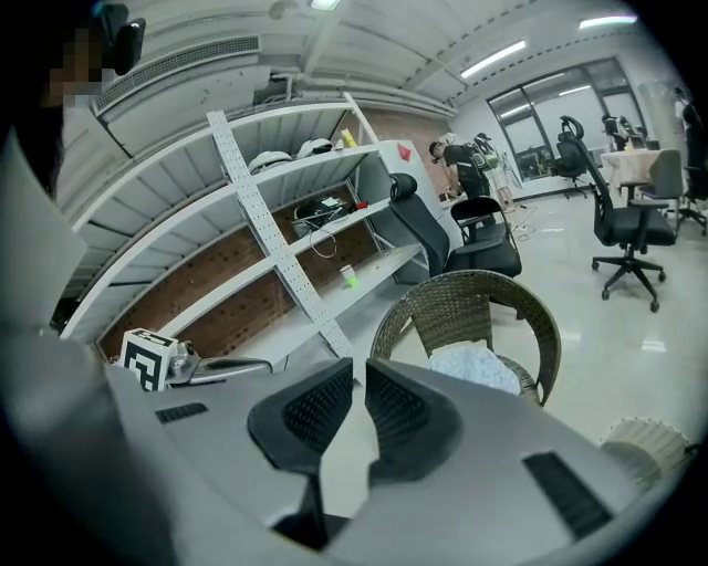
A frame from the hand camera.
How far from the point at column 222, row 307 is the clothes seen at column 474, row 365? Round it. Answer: 64 inches
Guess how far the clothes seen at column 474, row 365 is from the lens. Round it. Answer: 16 inches
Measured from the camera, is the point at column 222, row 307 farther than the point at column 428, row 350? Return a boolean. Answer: true
